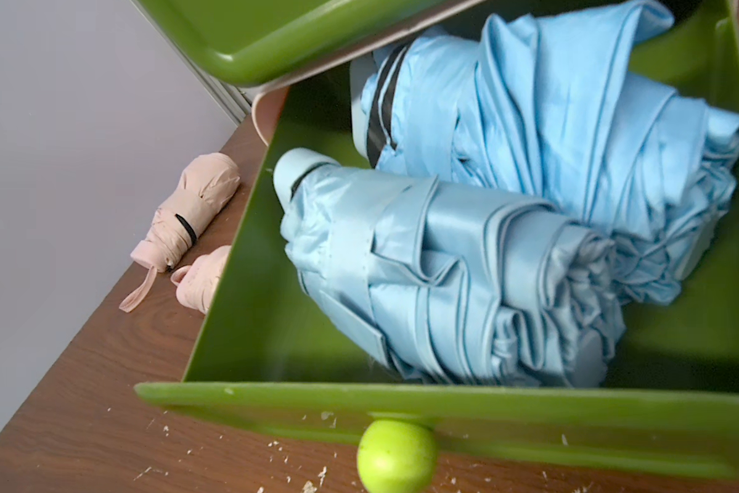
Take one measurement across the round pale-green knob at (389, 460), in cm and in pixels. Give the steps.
True size ≈ 2.2 cm
Endpoints: (357, 454), (434, 469)
Size in the image = √((434 - 357)² + (469 - 454)²) = 78 px
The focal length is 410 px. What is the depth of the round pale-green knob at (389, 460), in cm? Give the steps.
Depth = focal length · true size / size in the image = 410 · 2.2 / 78 = 11.6 cm
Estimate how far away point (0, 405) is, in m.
0.490
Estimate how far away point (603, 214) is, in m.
0.118
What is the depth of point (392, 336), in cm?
12.7
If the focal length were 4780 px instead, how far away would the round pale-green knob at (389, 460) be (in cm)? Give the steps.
Depth = focal length · true size / size in the image = 4780 · 2.2 / 78 = 134.8 cm
